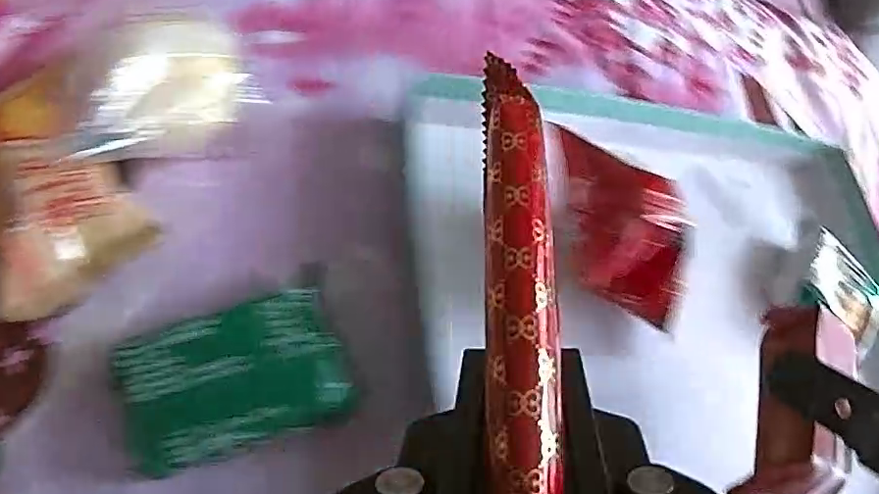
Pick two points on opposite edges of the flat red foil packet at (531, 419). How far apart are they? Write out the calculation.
Physical size ≈ 1.1 cm
Edges: (484, 421), (561, 419)
Size in the image = √((561 - 484)² + (421 - 419)²) = 77 px
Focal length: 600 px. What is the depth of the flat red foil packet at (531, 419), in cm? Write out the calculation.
Distance from the camera = focal length · physical size / size in the image = 600 · 1.1 / 77 = 8.6 cm
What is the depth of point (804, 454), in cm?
16.8
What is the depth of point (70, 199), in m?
0.15
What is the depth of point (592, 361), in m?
0.24
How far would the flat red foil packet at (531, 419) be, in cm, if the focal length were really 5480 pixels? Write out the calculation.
Distance from the camera = focal length · physical size / size in the image = 5480 · 1.1 / 77 = 78.3 cm
